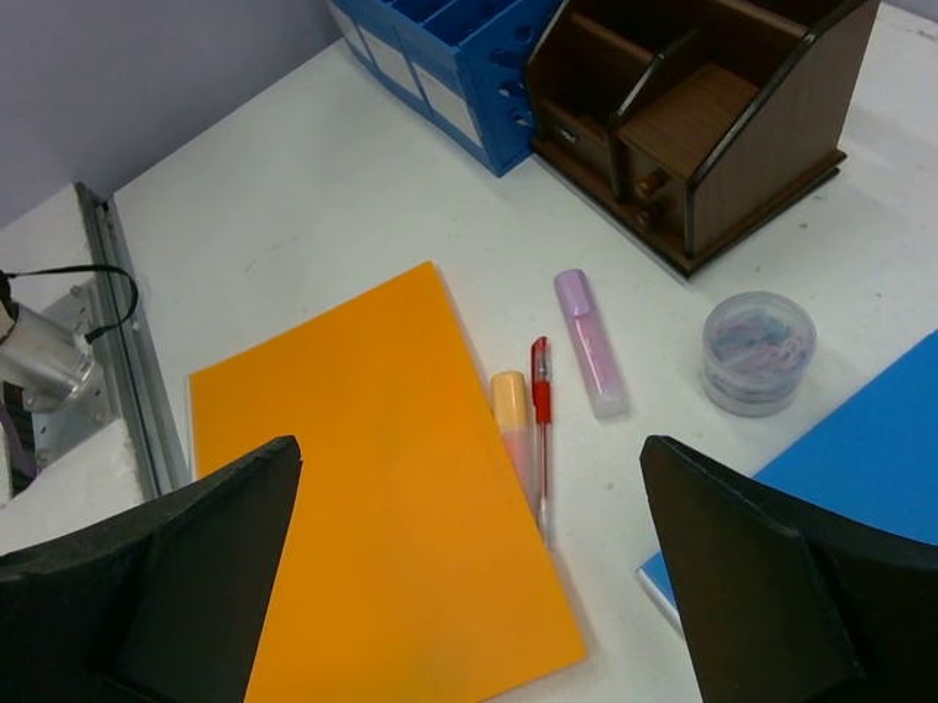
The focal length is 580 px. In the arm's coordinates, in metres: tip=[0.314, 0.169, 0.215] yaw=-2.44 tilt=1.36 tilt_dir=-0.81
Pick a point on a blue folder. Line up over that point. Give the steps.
Blue folder: at (865, 454)
Spot straight below the gripper: (585, 576)
Gap right in the image: about 0.163 m
Gap up in the image: about 0.053 m
Image right, in the arm's axes = (cos(yaw), sin(yaw)) = (cos(-2.44), sin(-2.44)) = (-0.764, -0.645)
Image up, in the arm's axes = (-sin(yaw), cos(yaw)) = (0.645, -0.764)
Move = gap right * image right + gap up * image up = 0.163 * (-0.764, -0.645) + 0.053 * (0.645, -0.764) = (-0.090, -0.146) m
Target = tip + move = (0.314, 0.169) + (-0.090, -0.146) = (0.224, 0.023) m
Distance to move = sqrt((-0.090)^2 + (-0.146)^2) = 0.172 m
Lined up already (within 0.02 m)? 0.172 >= 0.02, so no
